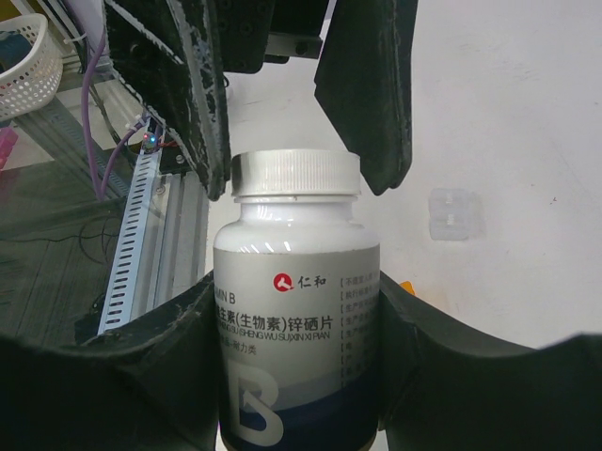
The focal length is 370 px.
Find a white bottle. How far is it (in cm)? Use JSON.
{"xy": [295, 265], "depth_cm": 8.9}
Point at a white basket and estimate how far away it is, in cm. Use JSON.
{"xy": [30, 84], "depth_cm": 66.4}
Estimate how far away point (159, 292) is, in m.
0.436
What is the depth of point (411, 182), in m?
0.455
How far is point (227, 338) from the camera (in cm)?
9.9
